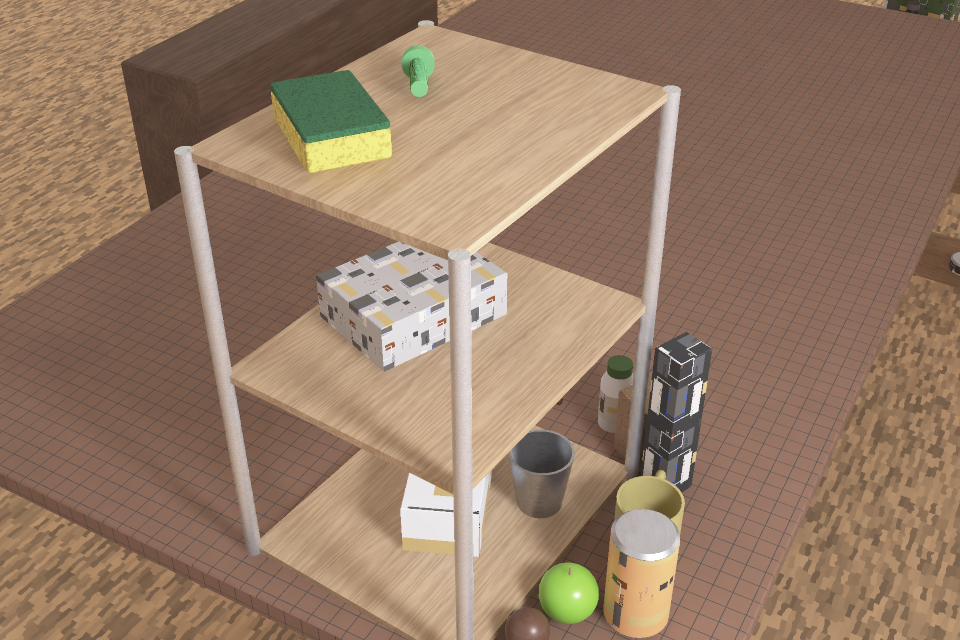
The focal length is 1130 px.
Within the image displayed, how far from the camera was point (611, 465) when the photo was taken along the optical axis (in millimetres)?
1313

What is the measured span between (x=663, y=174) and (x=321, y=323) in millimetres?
369

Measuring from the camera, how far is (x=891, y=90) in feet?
7.06

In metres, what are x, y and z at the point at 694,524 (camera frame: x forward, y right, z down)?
(1.250, 0.238, 0.226)

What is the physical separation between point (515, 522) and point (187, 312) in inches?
23.79

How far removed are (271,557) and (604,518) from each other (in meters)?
0.37

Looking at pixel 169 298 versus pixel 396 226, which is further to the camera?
pixel 169 298

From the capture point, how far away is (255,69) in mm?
2231

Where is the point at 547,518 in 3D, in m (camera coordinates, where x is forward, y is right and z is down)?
(1.246, 0.075, 0.219)

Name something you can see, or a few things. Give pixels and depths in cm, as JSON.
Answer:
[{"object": "box", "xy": [403, 301], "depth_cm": 108.0}, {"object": "bolt", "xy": [418, 68], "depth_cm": 101.0}]

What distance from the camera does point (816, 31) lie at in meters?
2.38

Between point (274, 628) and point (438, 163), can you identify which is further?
point (274, 628)

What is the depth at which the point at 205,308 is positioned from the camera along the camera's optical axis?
3.351ft

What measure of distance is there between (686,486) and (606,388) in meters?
0.15

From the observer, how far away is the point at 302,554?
3.952ft

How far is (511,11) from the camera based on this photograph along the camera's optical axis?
2.48m

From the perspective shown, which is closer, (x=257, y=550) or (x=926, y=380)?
(x=257, y=550)

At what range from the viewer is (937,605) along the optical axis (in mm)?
2126
